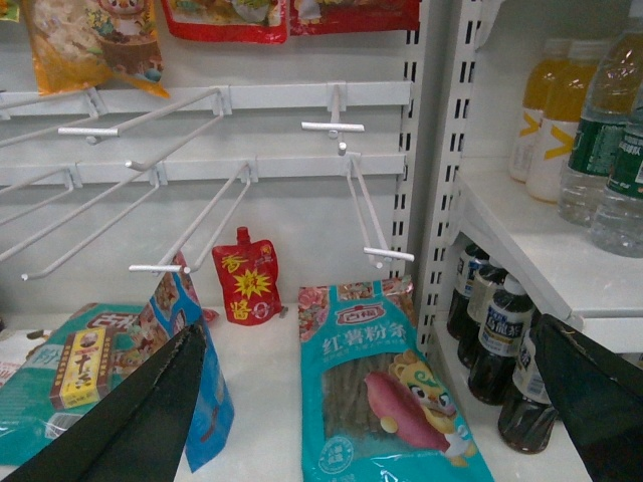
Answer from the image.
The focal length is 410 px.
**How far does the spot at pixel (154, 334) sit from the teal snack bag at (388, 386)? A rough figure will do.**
11 in

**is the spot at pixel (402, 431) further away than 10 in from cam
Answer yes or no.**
yes

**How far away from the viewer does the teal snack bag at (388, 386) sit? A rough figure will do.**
20 in

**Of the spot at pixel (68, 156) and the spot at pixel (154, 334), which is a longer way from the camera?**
the spot at pixel (68, 156)

